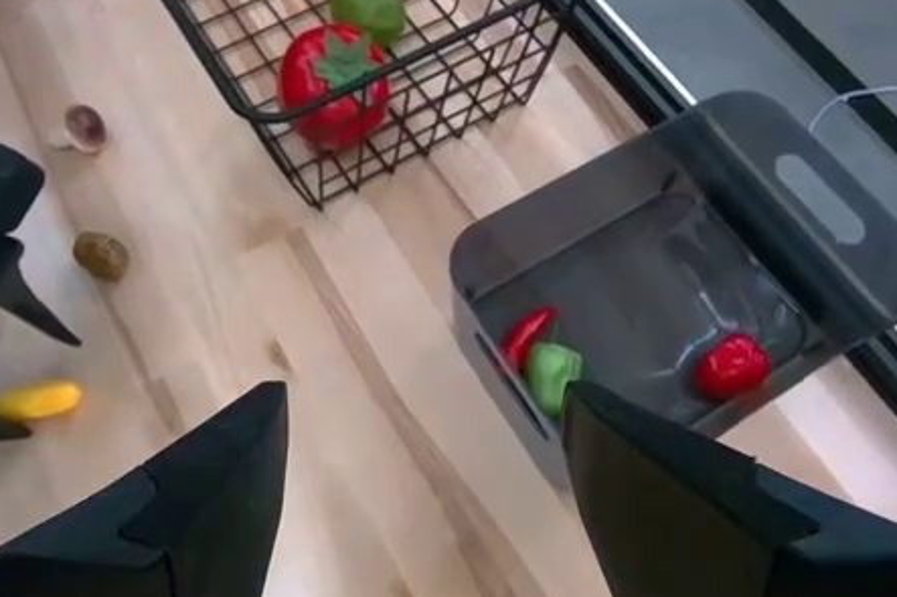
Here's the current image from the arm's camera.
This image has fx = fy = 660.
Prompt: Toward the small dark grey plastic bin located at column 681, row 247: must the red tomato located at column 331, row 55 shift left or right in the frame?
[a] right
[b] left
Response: [a]

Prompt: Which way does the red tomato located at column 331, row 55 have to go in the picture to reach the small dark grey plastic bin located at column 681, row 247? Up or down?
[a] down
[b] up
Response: [a]

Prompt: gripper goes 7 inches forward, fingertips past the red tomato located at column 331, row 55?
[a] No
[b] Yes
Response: [a]

